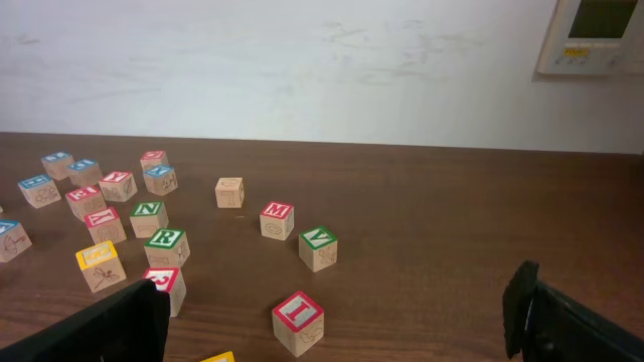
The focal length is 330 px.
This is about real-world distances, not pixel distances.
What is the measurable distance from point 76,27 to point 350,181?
20.77 inches

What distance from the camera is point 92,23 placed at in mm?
542

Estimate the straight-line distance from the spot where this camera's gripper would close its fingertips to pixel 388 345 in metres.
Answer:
0.206

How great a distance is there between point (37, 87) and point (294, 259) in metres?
0.615

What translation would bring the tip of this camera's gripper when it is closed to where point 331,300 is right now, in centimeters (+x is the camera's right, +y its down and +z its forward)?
(1.2, 7.7, 21.0)

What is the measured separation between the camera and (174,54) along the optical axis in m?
0.561

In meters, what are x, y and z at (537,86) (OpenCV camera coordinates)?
(0.384, -0.164, 0.568)

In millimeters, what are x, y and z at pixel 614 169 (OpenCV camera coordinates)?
(504, -18, 552)

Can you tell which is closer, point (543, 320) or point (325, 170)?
point (543, 320)

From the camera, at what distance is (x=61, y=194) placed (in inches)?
17.89

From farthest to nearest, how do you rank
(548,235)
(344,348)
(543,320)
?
(548,235) > (344,348) > (543,320)

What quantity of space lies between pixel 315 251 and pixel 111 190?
297mm

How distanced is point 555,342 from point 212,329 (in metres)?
0.265

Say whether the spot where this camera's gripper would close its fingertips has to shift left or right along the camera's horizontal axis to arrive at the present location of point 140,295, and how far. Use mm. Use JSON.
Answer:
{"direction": "left", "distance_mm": 45}

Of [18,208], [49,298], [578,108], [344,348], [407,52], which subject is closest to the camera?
[344,348]

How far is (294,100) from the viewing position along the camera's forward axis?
23.35 inches

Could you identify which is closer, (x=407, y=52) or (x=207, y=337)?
(x=207, y=337)

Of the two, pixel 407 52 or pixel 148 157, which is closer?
pixel 148 157

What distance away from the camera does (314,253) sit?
324mm

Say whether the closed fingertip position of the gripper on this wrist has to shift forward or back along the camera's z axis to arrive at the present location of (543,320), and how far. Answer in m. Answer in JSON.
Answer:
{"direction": "back", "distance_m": 0.020}

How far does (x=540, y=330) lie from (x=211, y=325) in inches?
10.45

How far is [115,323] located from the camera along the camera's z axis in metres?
0.072

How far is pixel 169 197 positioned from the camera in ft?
1.488

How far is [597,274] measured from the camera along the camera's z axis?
33.7 centimetres

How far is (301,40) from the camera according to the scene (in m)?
0.542

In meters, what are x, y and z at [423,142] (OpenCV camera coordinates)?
(0.199, -0.073, 0.625)

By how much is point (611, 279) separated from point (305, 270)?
0.314 meters
